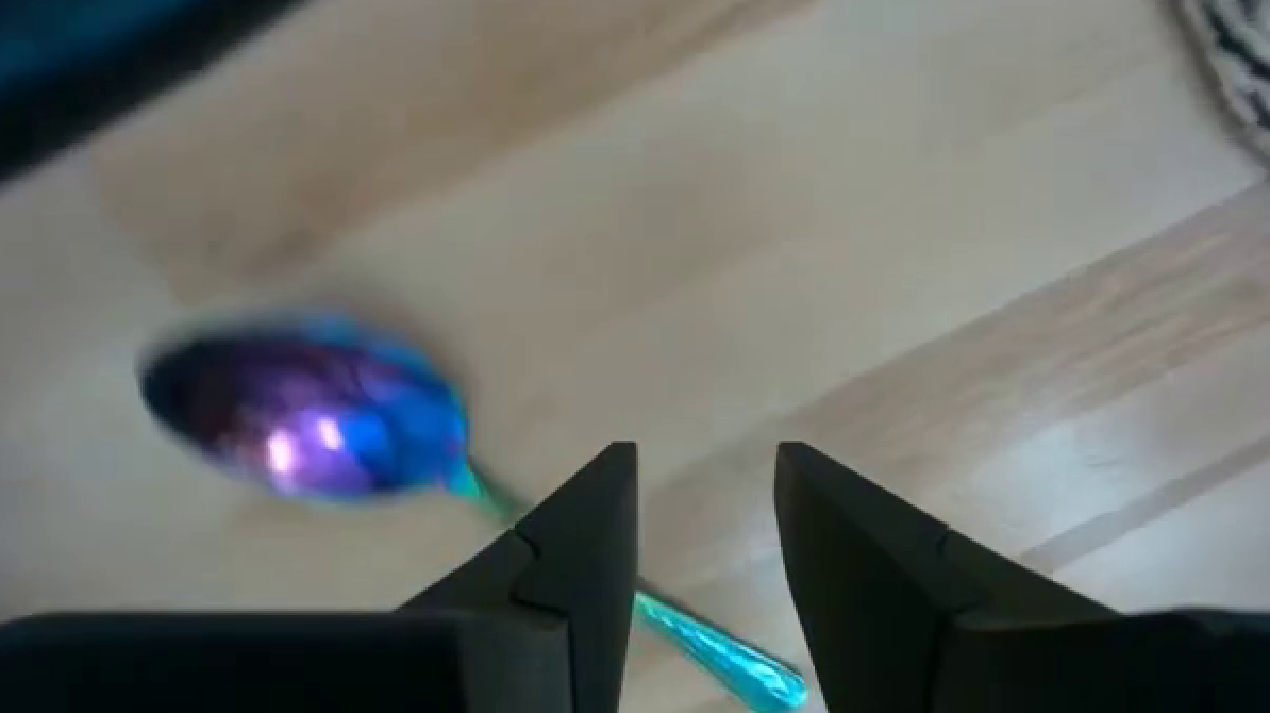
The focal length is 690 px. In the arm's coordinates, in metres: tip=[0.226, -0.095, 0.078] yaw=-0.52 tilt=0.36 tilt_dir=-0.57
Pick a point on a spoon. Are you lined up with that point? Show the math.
Spoon: pixel (371, 448)
Where the gripper would land: (603, 354)
Offset right in the image: about -0.053 m
Offset up in the image: about -0.012 m
Image right, in the arm's axes = (cos(yaw), sin(yaw)) = (cos(-0.52), sin(-0.52)) = (0.868, -0.497)
Image up, in the arm's axes = (-sin(yaw), cos(yaw)) = (0.497, 0.868)
Move = offset right * image right + offset up * image up = -0.053 * (0.868, -0.497) + (-0.012) * (0.497, 0.868) = (-0.052, 0.016) m
New position = tip + move = (0.226, -0.095) + (-0.052, 0.016) = (0.174, -0.079) m
Length of the move = sqrt((-0.052)^2 + 0.016^2) = 0.054 m
Lined up (within 0.02 m)? 0.054 >= 0.02, so no
